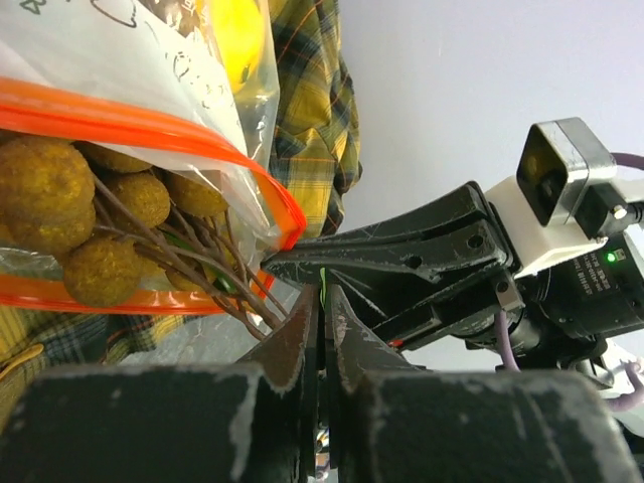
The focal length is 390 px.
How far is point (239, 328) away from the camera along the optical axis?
0.37 meters

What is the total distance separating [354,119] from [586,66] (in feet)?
1.27

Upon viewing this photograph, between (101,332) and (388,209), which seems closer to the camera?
(101,332)

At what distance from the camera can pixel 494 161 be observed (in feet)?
2.29

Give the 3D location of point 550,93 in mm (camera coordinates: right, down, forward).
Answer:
(378, -250, 658)

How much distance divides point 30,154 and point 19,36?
0.111ft

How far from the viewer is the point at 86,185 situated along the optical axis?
129 millimetres

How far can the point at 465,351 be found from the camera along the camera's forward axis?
2.483 ft

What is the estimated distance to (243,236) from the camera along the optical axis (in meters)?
0.21

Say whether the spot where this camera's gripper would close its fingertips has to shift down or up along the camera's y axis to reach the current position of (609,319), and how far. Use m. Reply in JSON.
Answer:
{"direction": "down", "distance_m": 0.028}

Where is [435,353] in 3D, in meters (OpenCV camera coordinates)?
(0.212, 0.224, 0.775)

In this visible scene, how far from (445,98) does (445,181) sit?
0.15m

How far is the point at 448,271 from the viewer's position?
0.687 feet

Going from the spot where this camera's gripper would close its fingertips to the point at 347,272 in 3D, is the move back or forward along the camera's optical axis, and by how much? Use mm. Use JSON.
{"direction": "forward", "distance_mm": 71}

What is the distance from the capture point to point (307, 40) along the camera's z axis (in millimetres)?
467

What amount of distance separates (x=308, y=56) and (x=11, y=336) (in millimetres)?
407

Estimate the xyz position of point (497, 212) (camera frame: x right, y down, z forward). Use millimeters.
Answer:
(97, -16, 224)

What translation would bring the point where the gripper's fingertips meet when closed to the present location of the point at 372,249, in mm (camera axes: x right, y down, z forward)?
(27, -15, 65)

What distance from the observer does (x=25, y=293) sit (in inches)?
6.60

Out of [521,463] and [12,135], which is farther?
[12,135]

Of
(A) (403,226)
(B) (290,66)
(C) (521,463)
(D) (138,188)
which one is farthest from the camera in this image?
(B) (290,66)

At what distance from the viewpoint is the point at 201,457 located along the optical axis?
0.03 m

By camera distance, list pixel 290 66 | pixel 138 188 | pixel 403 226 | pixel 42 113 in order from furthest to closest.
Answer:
pixel 290 66
pixel 403 226
pixel 138 188
pixel 42 113

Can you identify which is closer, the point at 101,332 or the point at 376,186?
the point at 101,332

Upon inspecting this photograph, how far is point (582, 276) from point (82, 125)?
0.845 ft

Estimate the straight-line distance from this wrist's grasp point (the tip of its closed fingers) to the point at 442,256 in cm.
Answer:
8.3
